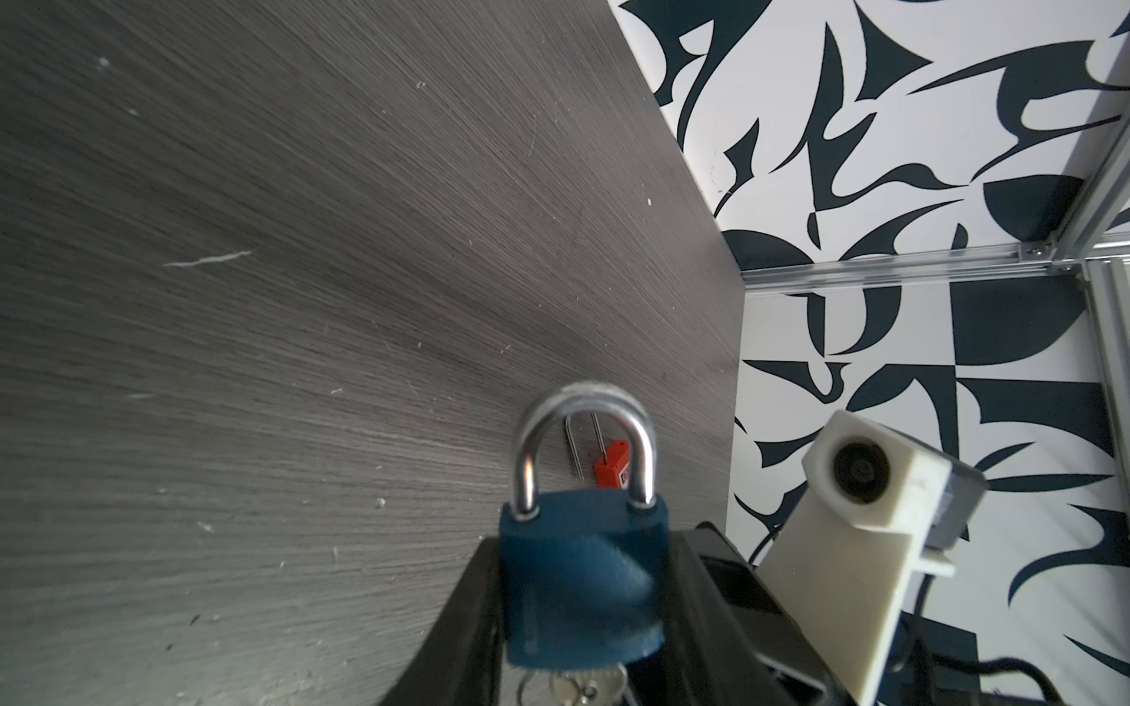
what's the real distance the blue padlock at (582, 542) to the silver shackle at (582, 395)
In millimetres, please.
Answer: Roughly 28 millimetres
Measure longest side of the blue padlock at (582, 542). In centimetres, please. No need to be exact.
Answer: Roughly 6 centimetres
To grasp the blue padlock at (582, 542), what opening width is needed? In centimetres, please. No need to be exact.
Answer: Roughly 4 centimetres
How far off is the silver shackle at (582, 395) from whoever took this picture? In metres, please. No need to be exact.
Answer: Roughly 0.08 metres
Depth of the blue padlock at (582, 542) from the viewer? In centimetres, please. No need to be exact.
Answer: Roughly 8 centimetres
